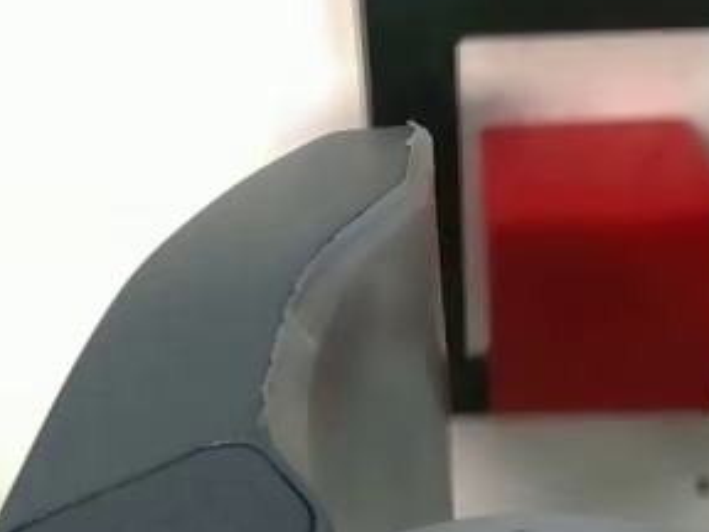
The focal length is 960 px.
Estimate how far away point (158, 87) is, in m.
0.18
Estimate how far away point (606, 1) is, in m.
0.17
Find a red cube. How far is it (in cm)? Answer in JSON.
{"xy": [606, 264], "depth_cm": 15.7}
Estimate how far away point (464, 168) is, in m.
0.19
